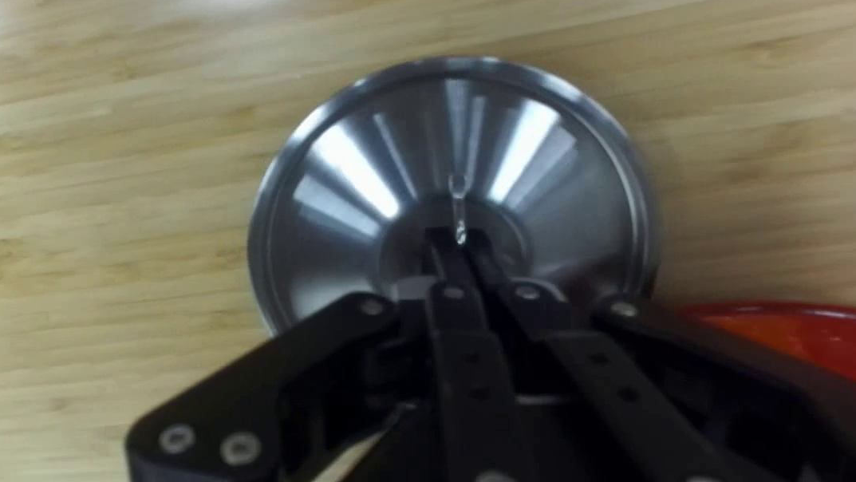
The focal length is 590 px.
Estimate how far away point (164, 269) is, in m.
0.223
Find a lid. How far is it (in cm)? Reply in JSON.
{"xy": [431, 147], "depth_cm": 17.1}
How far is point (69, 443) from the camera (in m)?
0.263
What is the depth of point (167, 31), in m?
0.188
